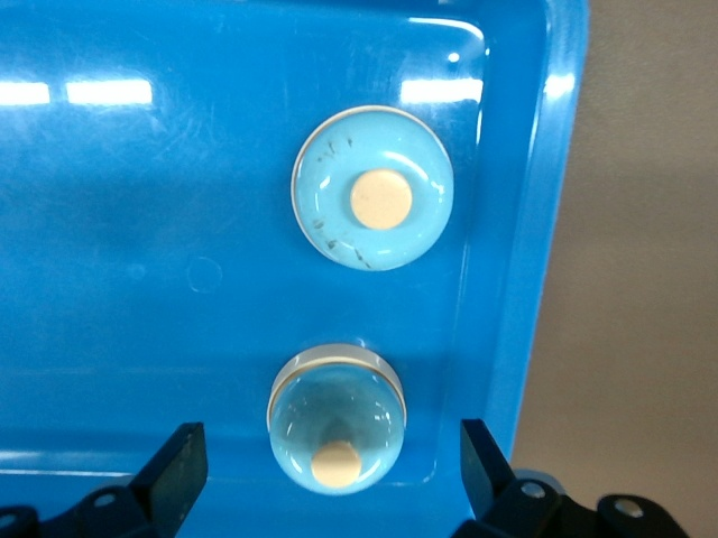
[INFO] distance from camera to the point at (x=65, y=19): 16.2 centimeters
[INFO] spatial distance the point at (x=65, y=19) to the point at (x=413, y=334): 18.8 centimeters
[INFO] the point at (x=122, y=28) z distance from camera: 16.4 centimeters
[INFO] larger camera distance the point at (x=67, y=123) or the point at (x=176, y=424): the point at (x=176, y=424)
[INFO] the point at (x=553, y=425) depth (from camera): 21.9 centimeters
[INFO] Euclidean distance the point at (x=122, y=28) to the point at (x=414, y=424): 21.1 centimeters
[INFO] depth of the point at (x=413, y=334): 20.1 centimeters
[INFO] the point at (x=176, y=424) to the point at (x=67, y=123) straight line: 14.2 centimeters
